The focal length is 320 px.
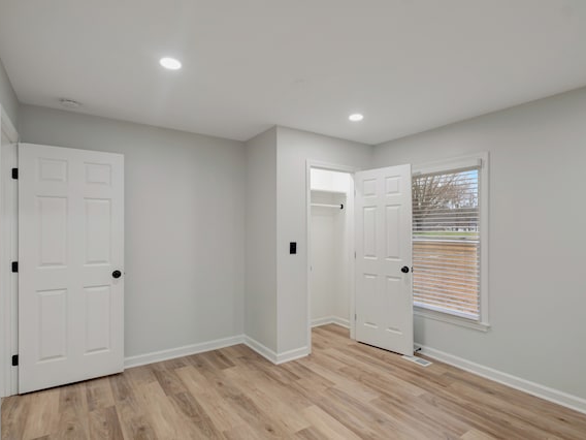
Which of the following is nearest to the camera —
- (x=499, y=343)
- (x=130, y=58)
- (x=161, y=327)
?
(x=130, y=58)

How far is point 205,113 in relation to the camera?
324 centimetres

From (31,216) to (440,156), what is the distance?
4118 mm

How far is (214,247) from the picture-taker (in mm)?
4028

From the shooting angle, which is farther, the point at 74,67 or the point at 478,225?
the point at 478,225

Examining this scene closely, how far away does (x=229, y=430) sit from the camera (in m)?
2.36

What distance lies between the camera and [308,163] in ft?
12.5

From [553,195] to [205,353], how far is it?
3859mm

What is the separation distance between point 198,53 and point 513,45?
202cm

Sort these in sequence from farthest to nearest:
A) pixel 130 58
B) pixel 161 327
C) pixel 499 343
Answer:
pixel 161 327
pixel 499 343
pixel 130 58

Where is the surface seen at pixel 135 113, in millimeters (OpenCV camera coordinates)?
(-1563, -1062, 3257)

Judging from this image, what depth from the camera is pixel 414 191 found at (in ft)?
13.0

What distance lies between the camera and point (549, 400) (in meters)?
2.71

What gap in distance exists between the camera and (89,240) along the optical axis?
10.4ft

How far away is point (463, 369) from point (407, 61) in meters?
2.99

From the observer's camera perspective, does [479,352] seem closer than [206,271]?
Yes

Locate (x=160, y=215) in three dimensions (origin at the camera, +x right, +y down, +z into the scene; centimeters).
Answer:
(-149, -5, 369)

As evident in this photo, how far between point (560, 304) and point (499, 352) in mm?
719

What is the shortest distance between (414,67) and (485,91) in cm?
83

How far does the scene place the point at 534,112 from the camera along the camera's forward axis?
287cm

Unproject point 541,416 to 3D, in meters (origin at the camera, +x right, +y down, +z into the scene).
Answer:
(1.92, 1.52, 2.48)

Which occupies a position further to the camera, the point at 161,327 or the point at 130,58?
the point at 161,327

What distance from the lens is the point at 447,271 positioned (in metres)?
3.56
